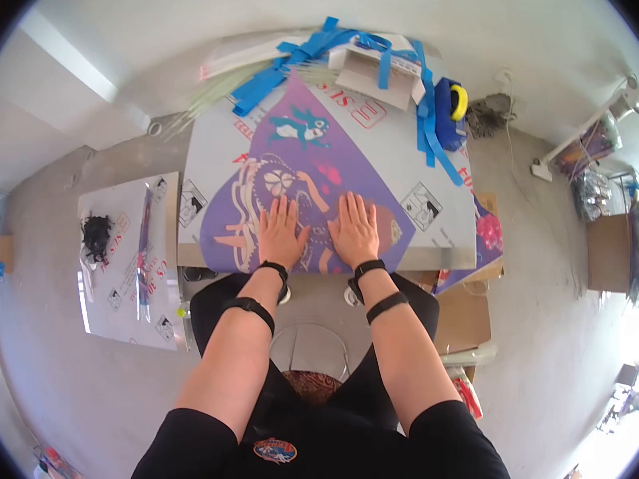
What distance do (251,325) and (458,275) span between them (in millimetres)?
837

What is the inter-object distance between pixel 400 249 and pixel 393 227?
55 millimetres

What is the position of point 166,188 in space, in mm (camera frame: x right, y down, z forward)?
(-657, -224, 889)

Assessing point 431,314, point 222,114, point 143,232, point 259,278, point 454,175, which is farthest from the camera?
point 222,114

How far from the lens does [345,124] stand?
1.936 ft

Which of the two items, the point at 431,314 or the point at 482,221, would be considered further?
the point at 482,221

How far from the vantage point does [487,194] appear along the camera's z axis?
35.77 inches

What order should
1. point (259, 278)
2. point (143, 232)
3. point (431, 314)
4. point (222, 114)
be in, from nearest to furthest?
point (259, 278) < point (431, 314) < point (143, 232) < point (222, 114)

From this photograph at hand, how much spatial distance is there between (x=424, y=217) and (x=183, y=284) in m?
0.977

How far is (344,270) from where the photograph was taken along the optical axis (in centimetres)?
56.0

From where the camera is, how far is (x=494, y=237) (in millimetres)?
882

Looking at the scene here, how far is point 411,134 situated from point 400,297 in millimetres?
445

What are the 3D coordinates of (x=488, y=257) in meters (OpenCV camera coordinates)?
(0.738, 0.072, 0.884)

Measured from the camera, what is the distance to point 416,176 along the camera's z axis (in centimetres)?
58.0

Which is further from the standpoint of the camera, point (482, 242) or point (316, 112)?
point (482, 242)

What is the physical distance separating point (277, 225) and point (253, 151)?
208mm

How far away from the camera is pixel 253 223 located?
21.99 inches

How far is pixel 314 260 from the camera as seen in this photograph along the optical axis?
556mm

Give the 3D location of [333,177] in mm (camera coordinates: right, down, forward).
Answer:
(34, -148, 571)

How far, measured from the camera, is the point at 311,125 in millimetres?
584

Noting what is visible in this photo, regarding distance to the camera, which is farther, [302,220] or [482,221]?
[482,221]

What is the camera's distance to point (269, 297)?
40.7cm

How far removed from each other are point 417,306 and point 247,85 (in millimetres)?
736
